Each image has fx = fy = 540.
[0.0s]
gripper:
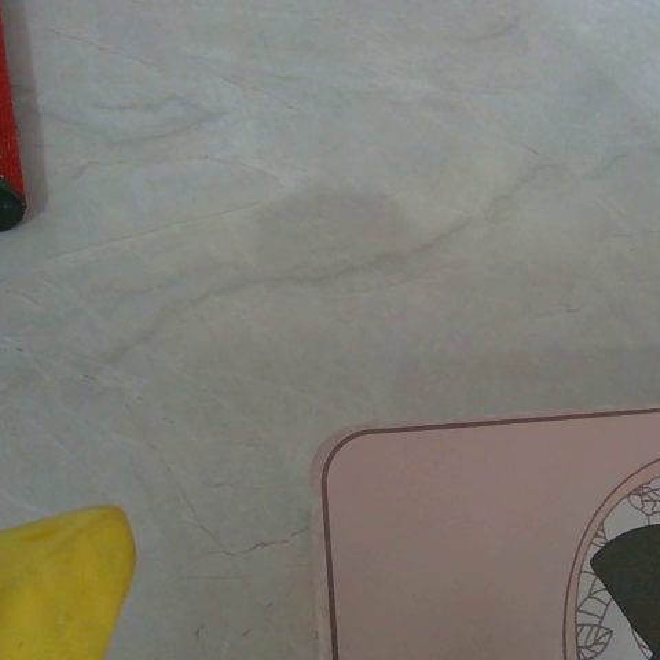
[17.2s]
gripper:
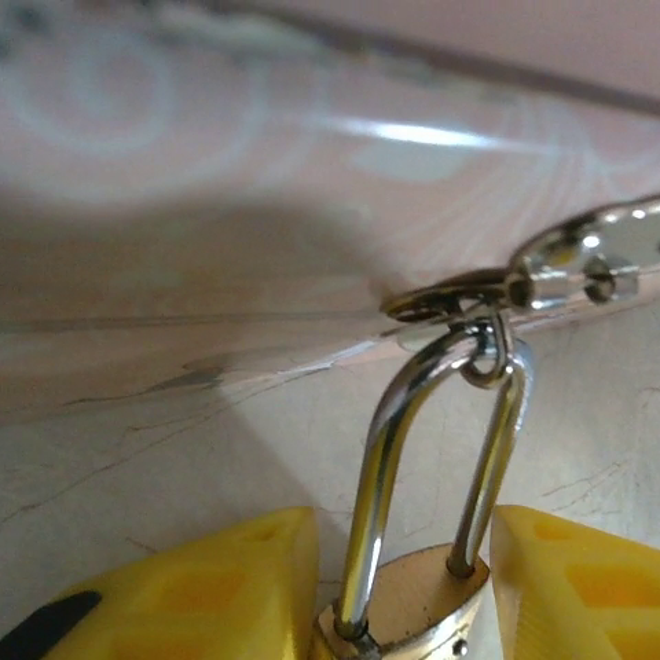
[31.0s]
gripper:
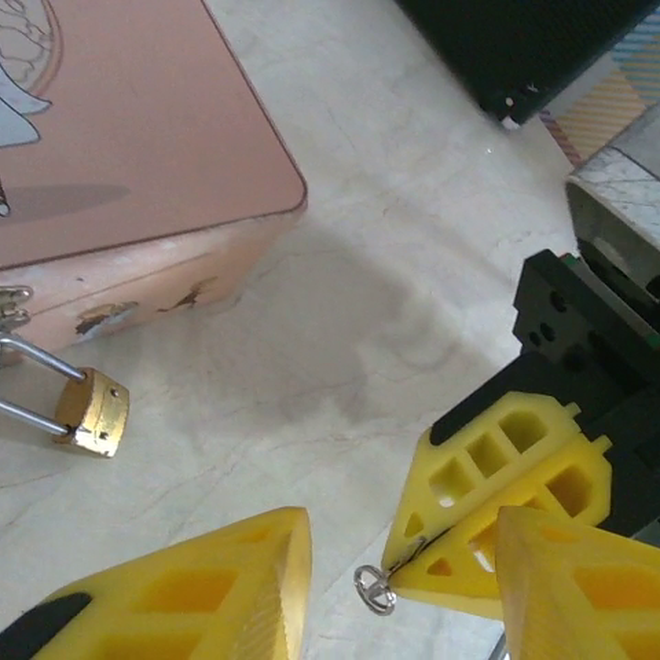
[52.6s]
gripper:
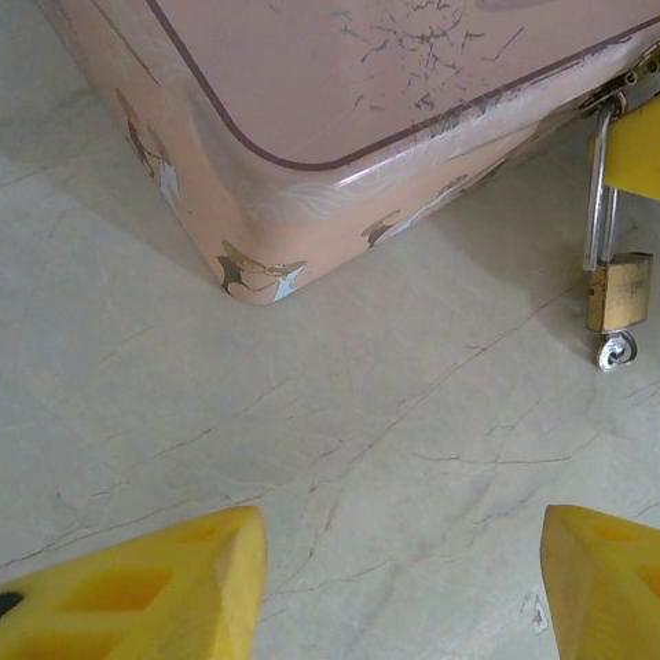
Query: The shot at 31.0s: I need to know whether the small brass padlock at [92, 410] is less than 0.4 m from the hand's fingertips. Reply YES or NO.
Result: YES
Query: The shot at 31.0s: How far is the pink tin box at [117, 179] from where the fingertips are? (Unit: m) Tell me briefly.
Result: 0.153 m away.
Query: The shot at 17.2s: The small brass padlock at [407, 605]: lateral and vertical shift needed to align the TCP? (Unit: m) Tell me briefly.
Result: 0.001 m right and 0.011 m down, roughly.
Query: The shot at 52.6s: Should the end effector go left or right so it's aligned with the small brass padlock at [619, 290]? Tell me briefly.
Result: Right, that's it.
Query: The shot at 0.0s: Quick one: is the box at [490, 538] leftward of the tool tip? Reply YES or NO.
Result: NO
